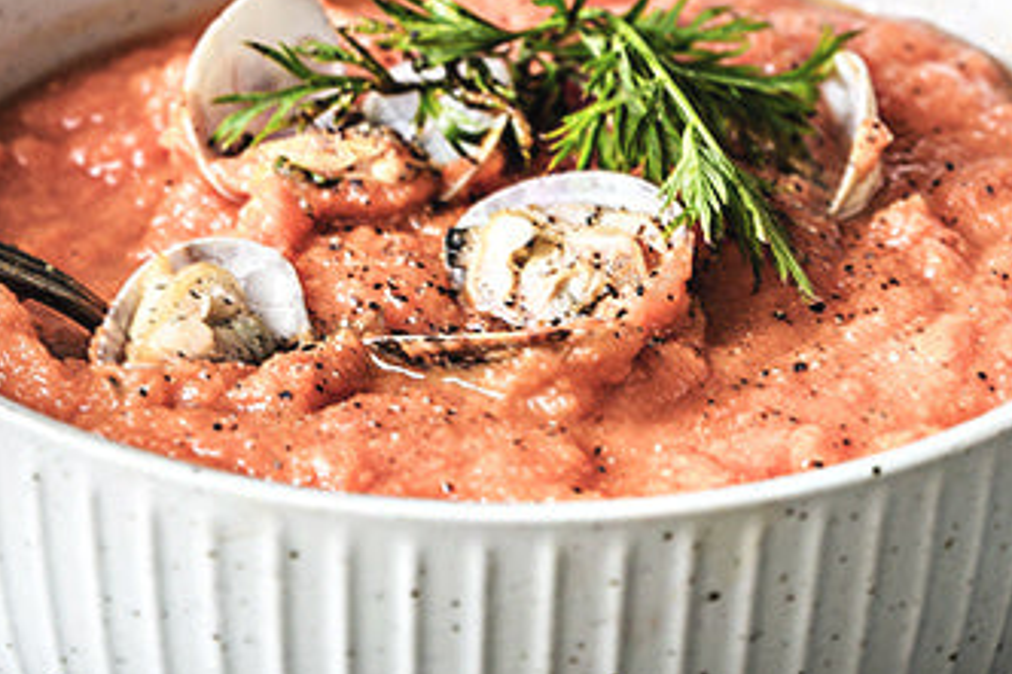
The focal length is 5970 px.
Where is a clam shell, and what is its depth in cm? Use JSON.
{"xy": [559, 245], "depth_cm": 67.6}
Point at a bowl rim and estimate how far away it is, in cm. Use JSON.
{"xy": [501, 513], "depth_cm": 61.9}
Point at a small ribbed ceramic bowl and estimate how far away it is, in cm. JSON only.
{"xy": [470, 590], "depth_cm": 62.2}
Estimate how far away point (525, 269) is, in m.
0.67
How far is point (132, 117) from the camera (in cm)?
72.4
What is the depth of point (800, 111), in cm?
70.5
